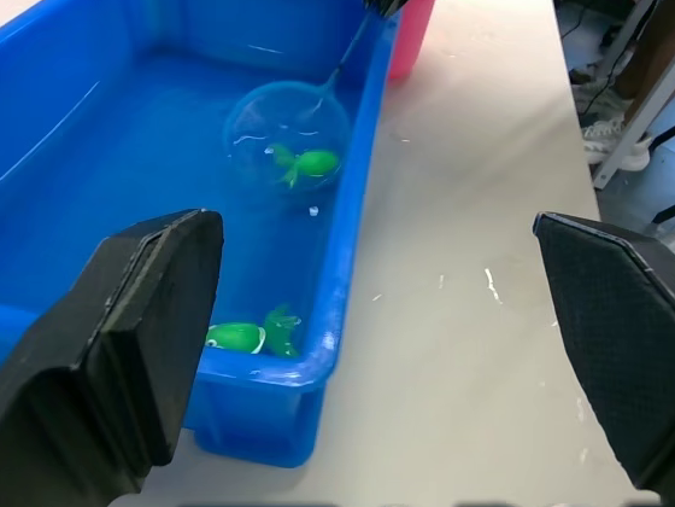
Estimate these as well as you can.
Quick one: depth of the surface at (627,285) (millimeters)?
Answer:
68 millimeters
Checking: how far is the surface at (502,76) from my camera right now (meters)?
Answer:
0.424 meters
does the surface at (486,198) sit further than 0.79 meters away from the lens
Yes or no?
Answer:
no
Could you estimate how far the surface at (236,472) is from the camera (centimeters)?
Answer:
18.4 centimeters
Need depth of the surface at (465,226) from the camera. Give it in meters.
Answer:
0.294 meters
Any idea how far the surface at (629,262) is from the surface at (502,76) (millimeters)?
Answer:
405 millimeters
